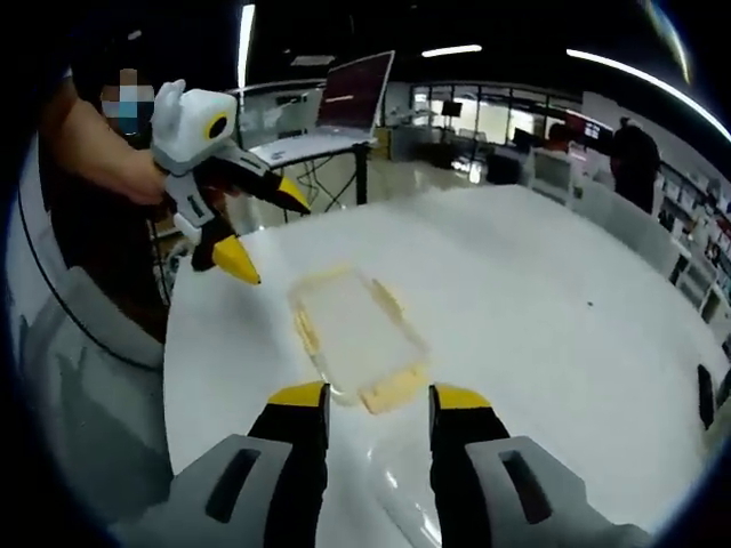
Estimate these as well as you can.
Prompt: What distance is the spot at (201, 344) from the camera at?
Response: approximately 229 millimetres

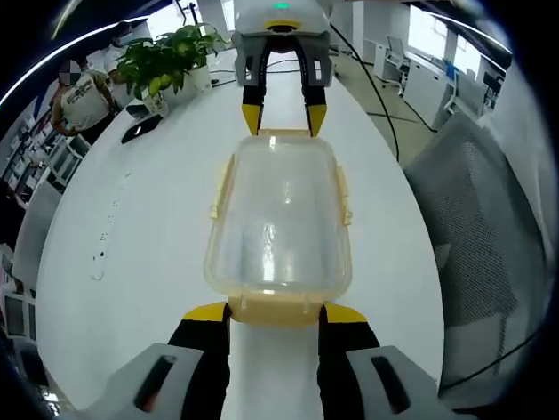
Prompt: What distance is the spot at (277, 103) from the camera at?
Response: approximately 434 millimetres

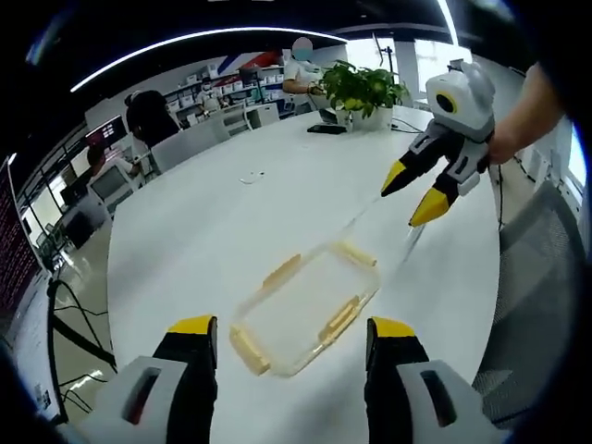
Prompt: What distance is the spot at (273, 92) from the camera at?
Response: approximately 4302 millimetres

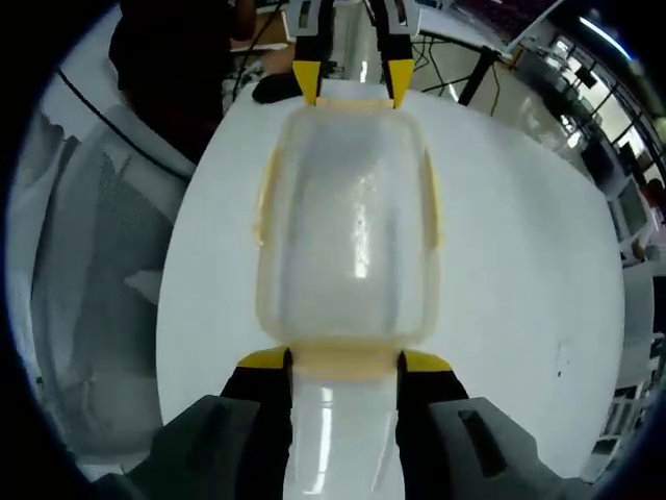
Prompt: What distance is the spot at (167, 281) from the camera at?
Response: approximately 201 millimetres

